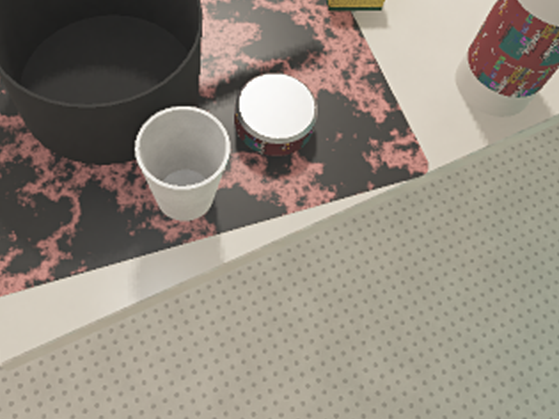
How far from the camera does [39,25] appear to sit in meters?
0.674

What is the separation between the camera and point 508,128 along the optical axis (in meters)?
0.720

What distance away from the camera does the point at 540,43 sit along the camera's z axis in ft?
1.992

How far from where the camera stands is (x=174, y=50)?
2.326 feet

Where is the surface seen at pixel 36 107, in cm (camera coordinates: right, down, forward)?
(-21.5, -9.0, 56.1)

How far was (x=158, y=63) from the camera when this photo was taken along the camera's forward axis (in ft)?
2.297

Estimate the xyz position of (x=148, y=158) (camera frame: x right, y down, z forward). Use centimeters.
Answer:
(-12.0, -4.6, 58.7)

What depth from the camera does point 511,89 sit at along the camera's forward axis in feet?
2.221

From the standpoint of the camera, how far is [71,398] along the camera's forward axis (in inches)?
46.68

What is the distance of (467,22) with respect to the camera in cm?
77.5

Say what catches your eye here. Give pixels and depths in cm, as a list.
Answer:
- pot (109, 36): 70.7 cm
- can (275, 114): 65.4 cm
- cup (183, 160): 64.0 cm
